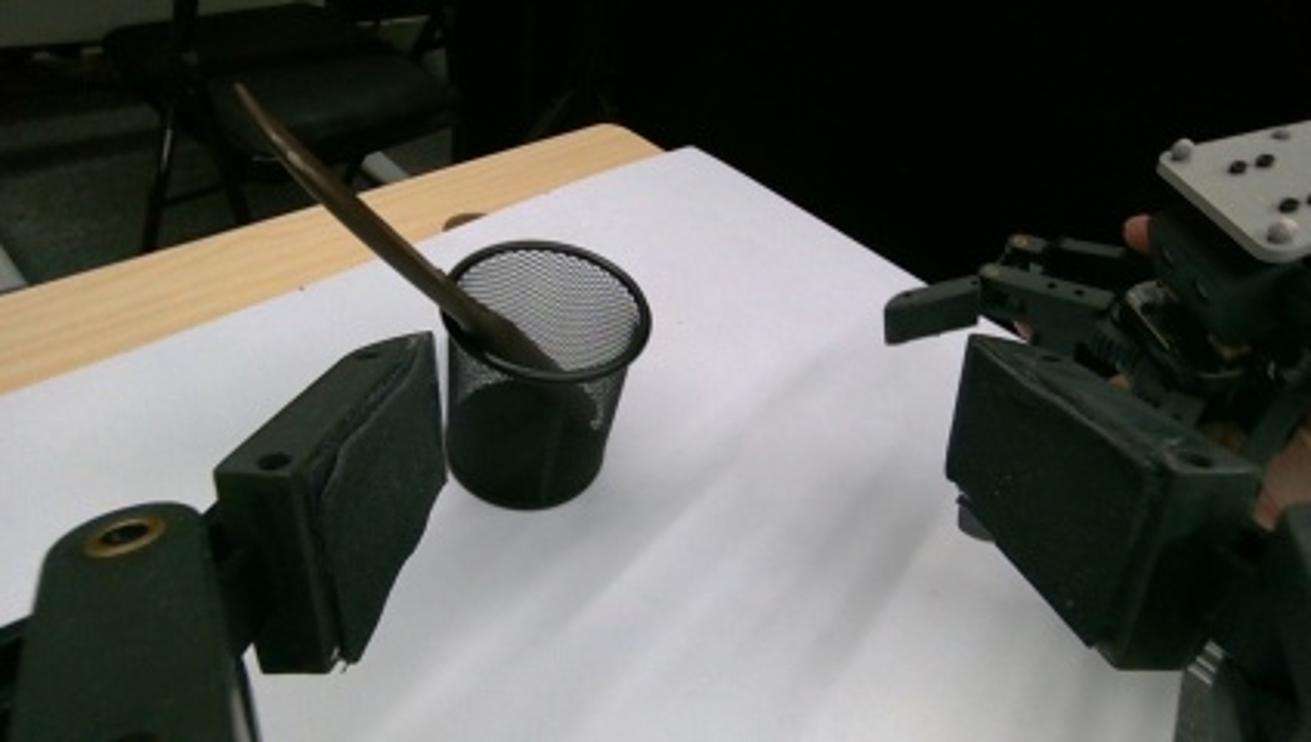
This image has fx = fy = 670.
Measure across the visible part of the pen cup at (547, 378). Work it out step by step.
Real size ~ 12.6 cm
Opposite edges: (547, 242), (547, 505)
Apparent size = 505 - 242 = 263 px
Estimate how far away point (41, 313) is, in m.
0.371
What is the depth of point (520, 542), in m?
0.317
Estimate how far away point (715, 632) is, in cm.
30.7
